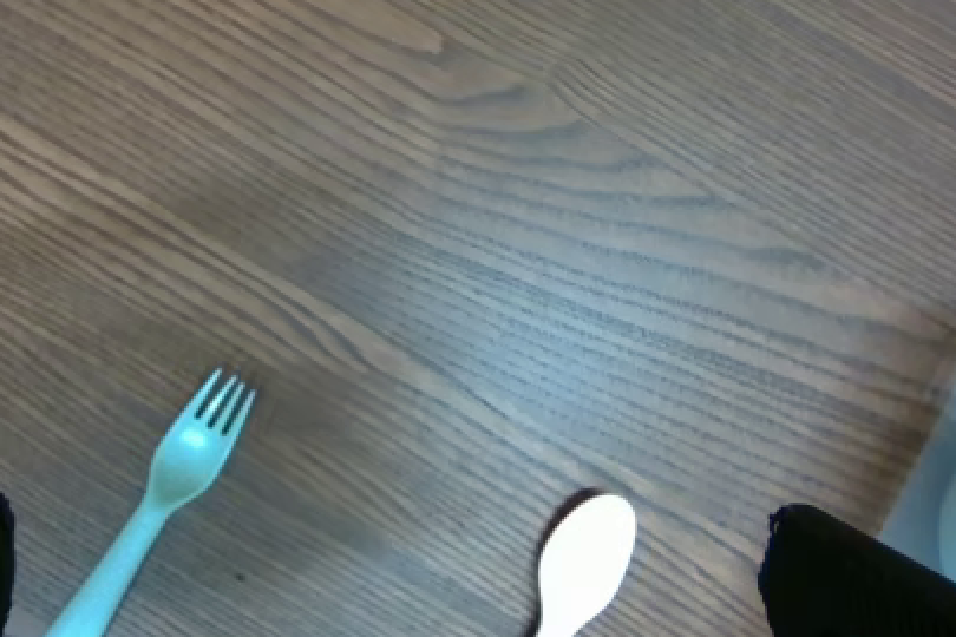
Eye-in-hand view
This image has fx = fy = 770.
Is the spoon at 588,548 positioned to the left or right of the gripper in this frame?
My answer: right.
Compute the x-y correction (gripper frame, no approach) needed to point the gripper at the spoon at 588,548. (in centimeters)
You'd move 7.8 cm right and 16.6 cm down.
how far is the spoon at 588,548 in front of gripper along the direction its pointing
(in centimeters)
The spoon at 588,548: 15.3 cm.
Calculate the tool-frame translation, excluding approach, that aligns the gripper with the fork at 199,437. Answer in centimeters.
It's 7.5 cm left and 12.1 cm down in the gripper's frame.
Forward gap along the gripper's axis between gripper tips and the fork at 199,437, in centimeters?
The fork at 199,437 is 16.6 cm ahead.
